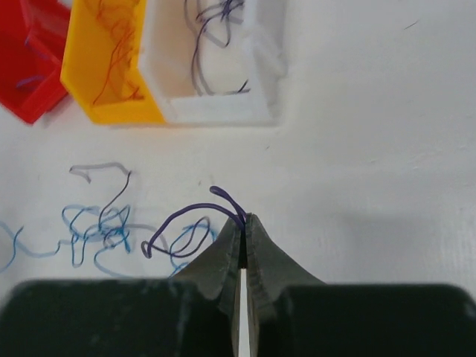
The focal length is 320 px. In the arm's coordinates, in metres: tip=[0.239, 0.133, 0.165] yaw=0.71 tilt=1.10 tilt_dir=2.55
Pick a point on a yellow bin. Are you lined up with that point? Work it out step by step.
Yellow bin: pixel (100, 77)
Going straight down, the gripper lands at: (323, 219)
Error right in the image ≈ -0.259 m
Error up in the image ≈ 0.176 m
Image right, in the arm's axes = (cos(yaw), sin(yaw)) = (cos(0.71), sin(0.71)) = (0.758, 0.652)
Image up, in the arm's axes = (-sin(yaw), cos(yaw)) = (-0.652, 0.758)
Move = error right × image right + error up × image up = -0.259 × (0.758, 0.652) + 0.176 × (-0.652, 0.758) = (-0.311, -0.035) m
Target = tip + move = (0.239, 0.133) + (-0.311, -0.035) = (-0.072, 0.098) m
Distance to move = √((-0.311)² + (-0.035)²) = 0.313 m
Lined up (within 0.02 m)? 0.313 ≥ 0.02, so no
